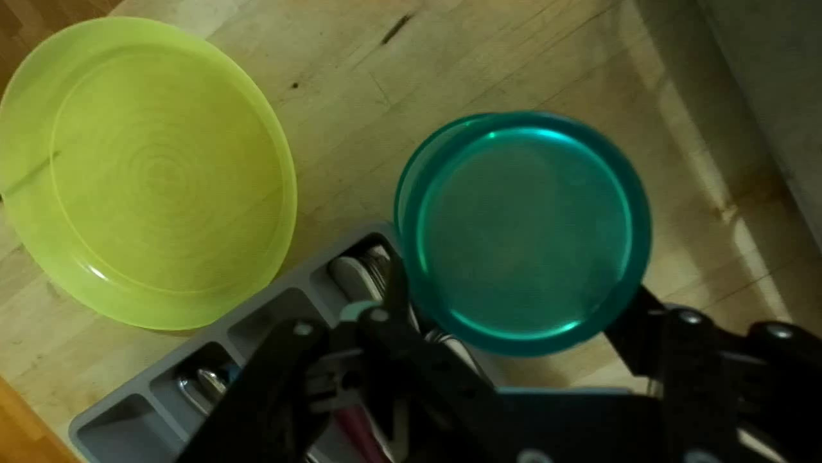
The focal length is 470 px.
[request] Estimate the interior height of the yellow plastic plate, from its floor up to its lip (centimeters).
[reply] 1.8
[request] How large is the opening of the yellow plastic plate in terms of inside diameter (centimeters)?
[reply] 17.6
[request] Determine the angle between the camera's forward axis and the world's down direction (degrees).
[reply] 16
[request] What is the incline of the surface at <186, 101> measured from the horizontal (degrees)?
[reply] 1
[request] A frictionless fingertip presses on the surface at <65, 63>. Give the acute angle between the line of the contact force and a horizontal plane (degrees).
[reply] 42
